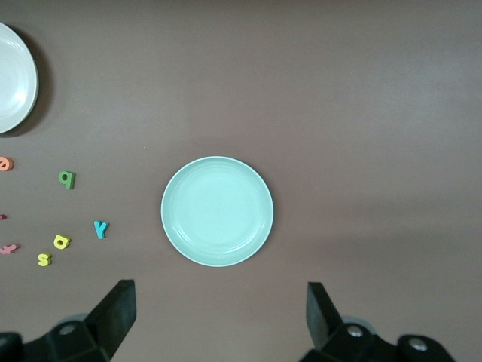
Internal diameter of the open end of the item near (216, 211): 18.9 cm
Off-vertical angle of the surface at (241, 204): 88°
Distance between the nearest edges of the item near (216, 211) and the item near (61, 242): 19.1 cm
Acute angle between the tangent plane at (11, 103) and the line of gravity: 85°
